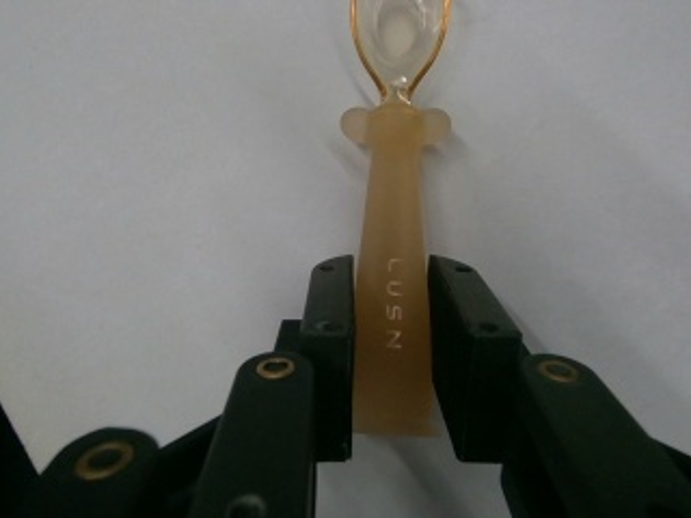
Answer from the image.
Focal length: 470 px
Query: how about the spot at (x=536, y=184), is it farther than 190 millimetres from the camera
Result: no
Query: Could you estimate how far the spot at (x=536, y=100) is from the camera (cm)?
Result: Roughly 12.7 centimetres from the viewpoint.
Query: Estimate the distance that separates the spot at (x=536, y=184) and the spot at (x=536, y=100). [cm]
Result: Around 2.5 centimetres.
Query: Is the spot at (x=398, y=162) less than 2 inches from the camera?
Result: no
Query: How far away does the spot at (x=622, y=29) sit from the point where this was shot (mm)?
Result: The spot at (x=622, y=29) sits about 132 millimetres away.
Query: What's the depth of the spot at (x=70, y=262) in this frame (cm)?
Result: The camera is 11.9 centimetres from the spot at (x=70, y=262).
